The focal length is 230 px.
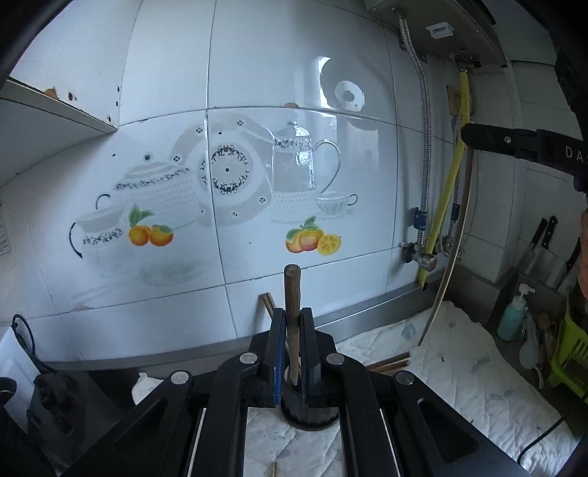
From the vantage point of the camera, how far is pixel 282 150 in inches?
11.44

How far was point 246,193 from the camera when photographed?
29.3 centimetres

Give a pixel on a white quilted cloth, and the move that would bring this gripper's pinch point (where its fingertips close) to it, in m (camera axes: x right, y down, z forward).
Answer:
[459,370], offset (0.364, 0.221, 0.219)

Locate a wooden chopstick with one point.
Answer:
(292,308)

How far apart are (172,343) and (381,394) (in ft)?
1.20

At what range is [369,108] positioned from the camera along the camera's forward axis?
315 mm

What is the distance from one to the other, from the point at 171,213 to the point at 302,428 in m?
0.38

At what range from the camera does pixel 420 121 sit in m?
0.36

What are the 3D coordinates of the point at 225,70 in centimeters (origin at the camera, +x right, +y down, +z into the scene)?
(-9.2, -24.6, 21.7)

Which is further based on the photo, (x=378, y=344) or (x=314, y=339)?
(x=378, y=344)

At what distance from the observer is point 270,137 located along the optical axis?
0.28m

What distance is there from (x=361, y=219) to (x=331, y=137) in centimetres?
15.3

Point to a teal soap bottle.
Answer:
(512, 315)

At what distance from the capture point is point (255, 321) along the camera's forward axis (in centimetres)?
37.1

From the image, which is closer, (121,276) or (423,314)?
(121,276)

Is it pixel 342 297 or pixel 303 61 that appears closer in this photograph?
pixel 303 61

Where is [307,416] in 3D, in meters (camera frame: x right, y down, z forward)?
(0.020, 0.251, 0.286)

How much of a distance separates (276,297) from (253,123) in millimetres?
270

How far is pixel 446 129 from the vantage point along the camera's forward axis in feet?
1.32

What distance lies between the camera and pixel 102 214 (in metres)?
0.22

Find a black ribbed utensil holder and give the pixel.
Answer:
[308, 407]
